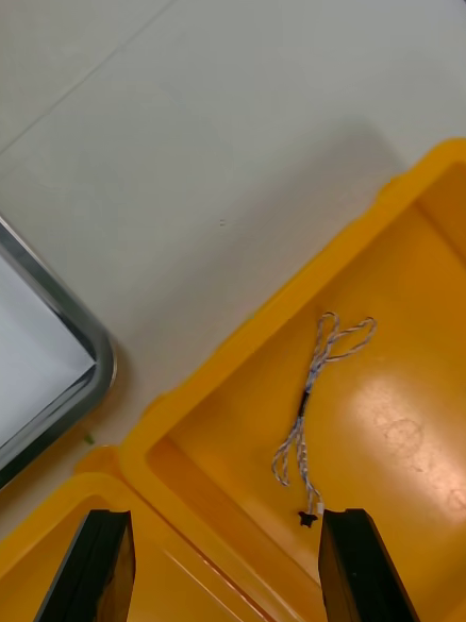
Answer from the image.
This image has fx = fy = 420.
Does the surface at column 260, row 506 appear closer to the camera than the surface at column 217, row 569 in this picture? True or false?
False.
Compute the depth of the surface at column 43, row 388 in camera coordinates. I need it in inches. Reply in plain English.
Its depth is about 12 inches.
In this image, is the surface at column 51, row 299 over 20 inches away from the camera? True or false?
False.
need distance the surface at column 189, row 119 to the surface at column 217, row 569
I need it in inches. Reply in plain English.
That's roughly 12 inches.
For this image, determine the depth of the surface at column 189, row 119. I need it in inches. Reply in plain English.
The depth is 12 inches.
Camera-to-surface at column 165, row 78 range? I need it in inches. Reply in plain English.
12 inches, roughly.
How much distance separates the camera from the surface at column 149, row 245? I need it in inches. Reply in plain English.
12 inches.
